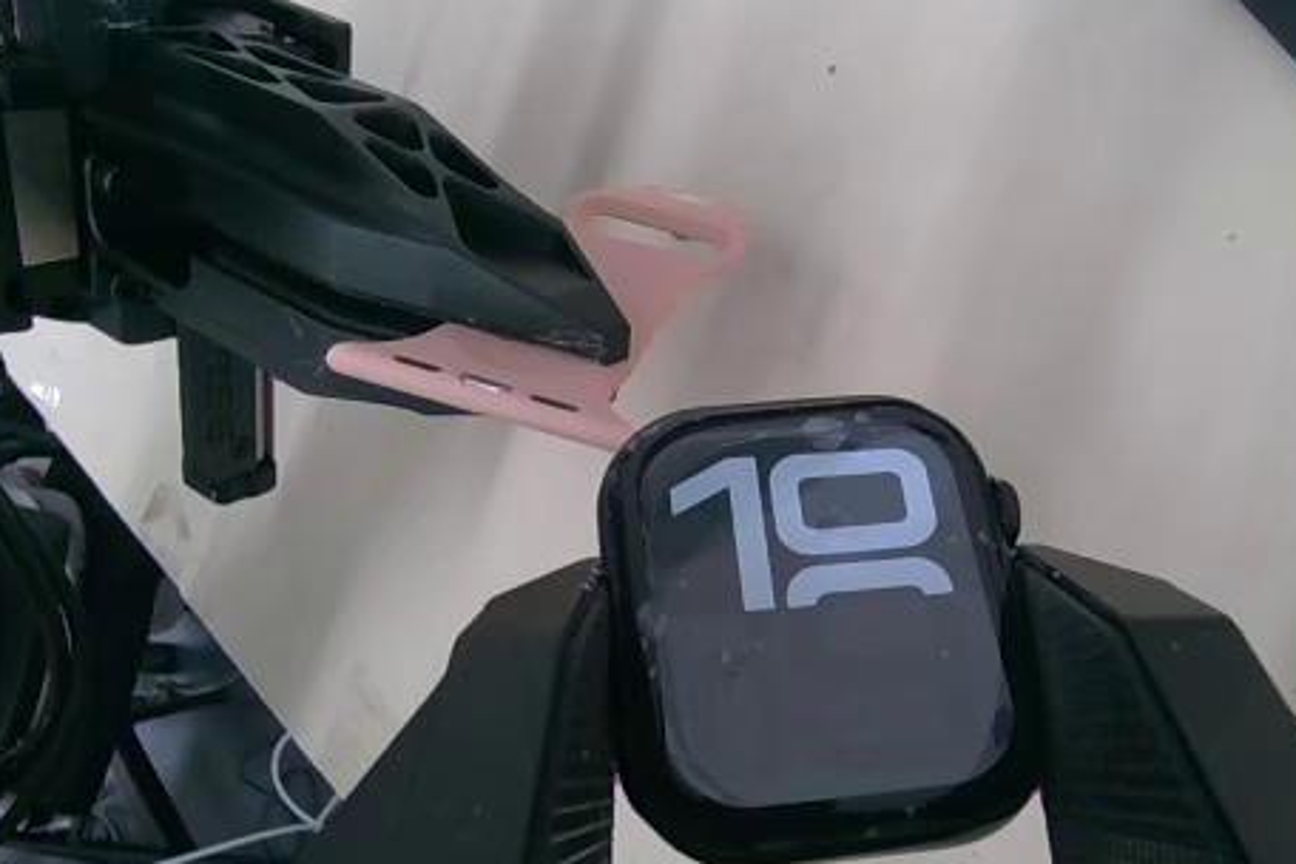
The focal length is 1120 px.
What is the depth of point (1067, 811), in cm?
8.5
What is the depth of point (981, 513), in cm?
9.8
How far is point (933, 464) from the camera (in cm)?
10.0
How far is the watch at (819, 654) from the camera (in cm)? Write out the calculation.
Actual span ≈ 4.0 cm
Opposite edges: (796, 401), (839, 856)
Span in pixels = √((839 - 796)² + (856 - 401)²) = 457 px
Distance from the camera = focal length × actual span / span in pixels = 1120 × 4.0 / 457 = 9.8 cm
